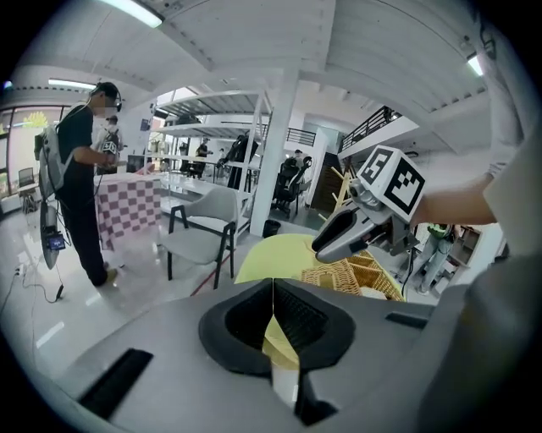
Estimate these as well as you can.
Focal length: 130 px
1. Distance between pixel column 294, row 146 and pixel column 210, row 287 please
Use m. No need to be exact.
7.3 m
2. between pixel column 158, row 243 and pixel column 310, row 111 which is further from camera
pixel column 310, row 111
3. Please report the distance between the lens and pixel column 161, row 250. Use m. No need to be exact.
1.2 m
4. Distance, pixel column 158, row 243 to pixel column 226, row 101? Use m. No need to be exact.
2.0 m
